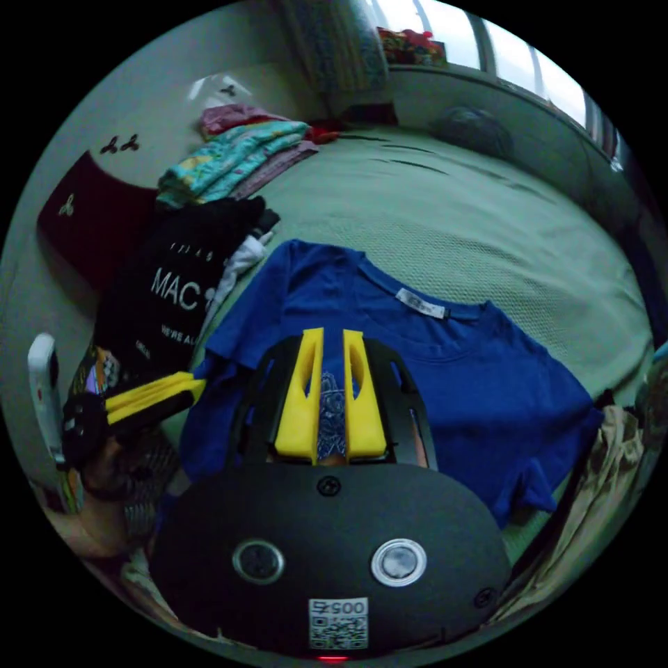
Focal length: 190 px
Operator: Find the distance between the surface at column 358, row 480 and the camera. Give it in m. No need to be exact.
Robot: Depth: 0.05 m.
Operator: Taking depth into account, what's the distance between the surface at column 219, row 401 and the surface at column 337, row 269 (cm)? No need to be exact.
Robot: Straight line: 25 cm.
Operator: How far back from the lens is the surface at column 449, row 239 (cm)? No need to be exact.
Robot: The surface at column 449, row 239 sits about 27 cm away.
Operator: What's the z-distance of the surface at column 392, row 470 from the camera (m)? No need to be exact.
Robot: Depth: 0.05 m.
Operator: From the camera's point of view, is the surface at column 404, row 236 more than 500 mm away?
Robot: No.
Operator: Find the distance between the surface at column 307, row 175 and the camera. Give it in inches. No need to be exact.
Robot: About 18 in from the camera.
